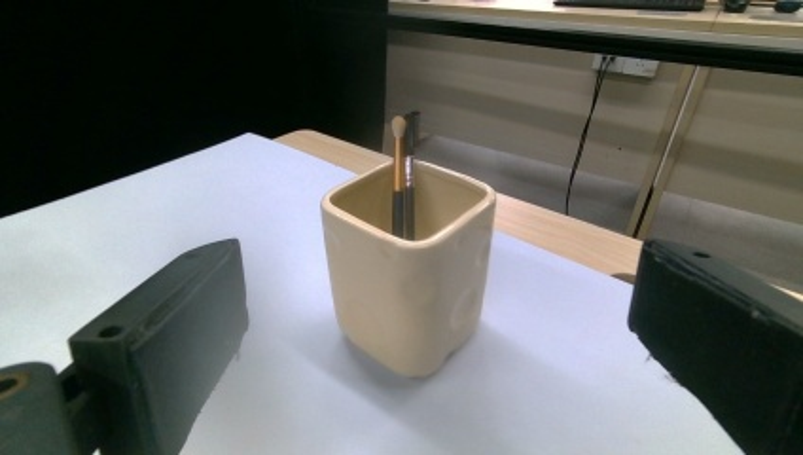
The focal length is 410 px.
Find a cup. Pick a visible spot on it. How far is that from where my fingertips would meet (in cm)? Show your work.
Where the fingertips would meet: pixel (433, 250), depth: about 11.2 cm
Cup: pixel (408, 275), depth: about 20.8 cm
Ahead = object depth - fingertip depth = 20.8 - 11.2 = 9.6 cm
Right of the fingertips: about -0.5 cm
Down from the fingertips: about 1.8 cm
Total distance = sqrt(ahead^2 + right^2 + down^2) = sqrt(9.6^2 + (-0.5)^2 + 1.8^2) = 9.8 cm
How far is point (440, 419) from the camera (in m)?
0.241
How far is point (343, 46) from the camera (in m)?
1.241
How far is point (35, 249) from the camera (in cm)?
38.4
